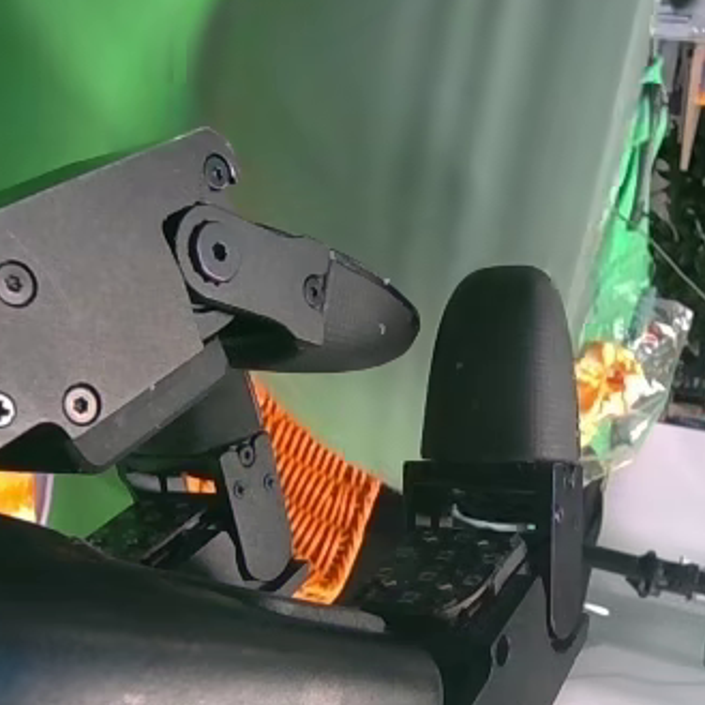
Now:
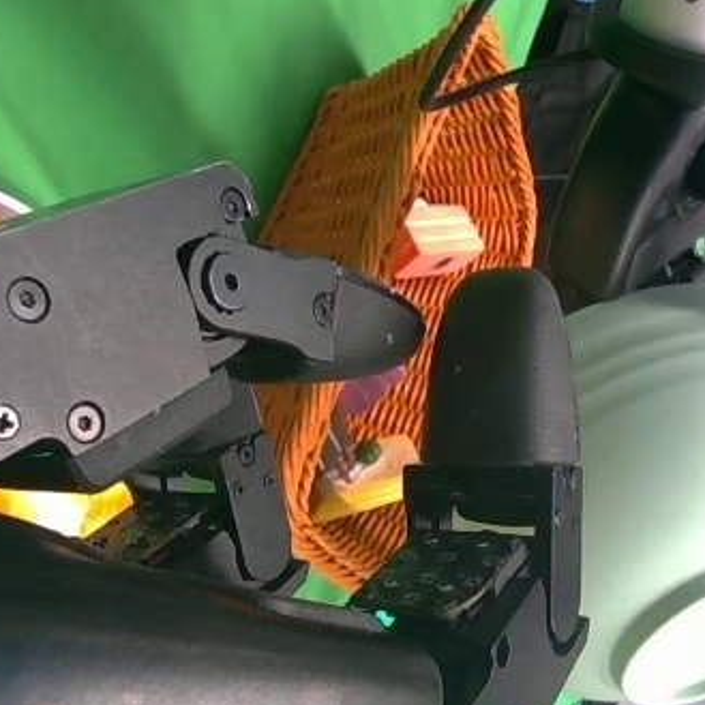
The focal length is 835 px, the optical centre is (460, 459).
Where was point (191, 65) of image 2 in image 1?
[99, 62]
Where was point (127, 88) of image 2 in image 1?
[29, 85]
